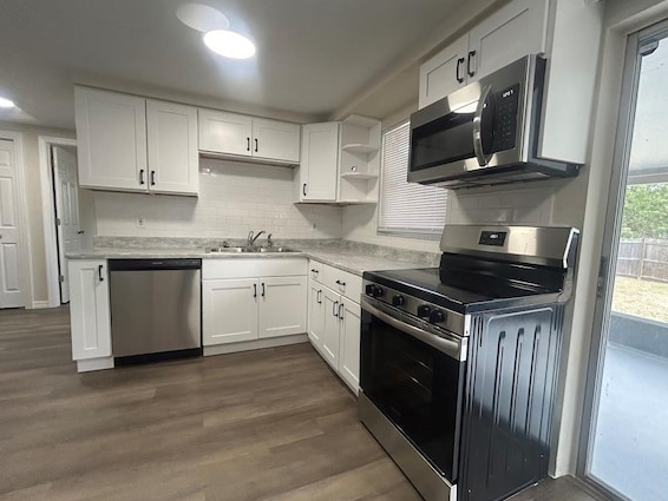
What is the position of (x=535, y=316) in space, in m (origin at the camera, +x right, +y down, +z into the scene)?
(0.86, 0.28, 1.36)

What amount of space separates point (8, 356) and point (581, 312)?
4.20m

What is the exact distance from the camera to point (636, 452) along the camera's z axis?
4.57 ft

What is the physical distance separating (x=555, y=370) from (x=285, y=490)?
1.35 m

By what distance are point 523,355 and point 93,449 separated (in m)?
2.17

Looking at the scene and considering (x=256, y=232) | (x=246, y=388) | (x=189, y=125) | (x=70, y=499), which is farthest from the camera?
(x=256, y=232)

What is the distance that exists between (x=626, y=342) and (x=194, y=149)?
11.0 feet

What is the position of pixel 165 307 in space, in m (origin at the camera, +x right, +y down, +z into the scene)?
(-1.39, 0.47, 2.77)

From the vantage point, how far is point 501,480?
4.45 ft

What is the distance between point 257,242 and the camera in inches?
143

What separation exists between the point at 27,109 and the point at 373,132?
3.57 meters

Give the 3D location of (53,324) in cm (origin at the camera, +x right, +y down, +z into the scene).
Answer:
(-309, 82, 374)

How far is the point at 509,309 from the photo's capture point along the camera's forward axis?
1.27 meters

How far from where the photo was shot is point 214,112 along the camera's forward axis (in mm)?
3115

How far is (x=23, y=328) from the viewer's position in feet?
11.8

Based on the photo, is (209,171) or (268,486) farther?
(209,171)

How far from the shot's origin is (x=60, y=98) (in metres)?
3.21

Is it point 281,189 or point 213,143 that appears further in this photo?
point 281,189

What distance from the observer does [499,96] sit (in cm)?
135

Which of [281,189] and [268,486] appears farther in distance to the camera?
[281,189]

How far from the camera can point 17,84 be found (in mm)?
2884

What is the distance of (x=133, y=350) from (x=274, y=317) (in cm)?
115

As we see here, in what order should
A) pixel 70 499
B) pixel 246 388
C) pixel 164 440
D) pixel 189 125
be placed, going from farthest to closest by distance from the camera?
1. pixel 189 125
2. pixel 246 388
3. pixel 164 440
4. pixel 70 499
